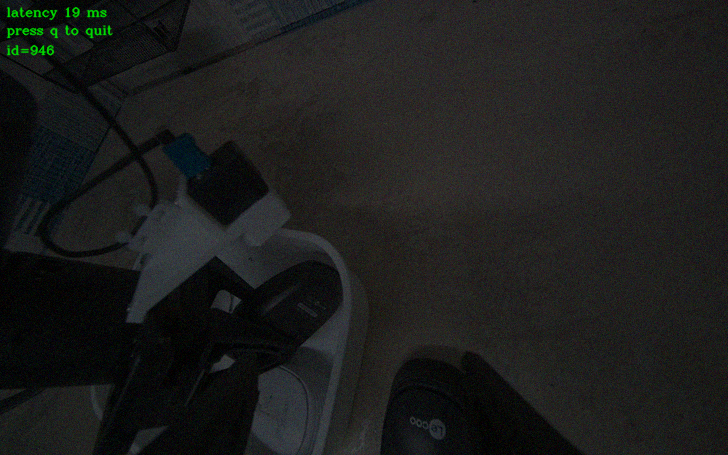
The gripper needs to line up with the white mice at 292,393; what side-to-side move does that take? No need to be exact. left by 50 mm
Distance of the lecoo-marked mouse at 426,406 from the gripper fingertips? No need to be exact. ~87 mm
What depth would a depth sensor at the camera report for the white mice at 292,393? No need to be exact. ~186 mm
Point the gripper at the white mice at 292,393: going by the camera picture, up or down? down
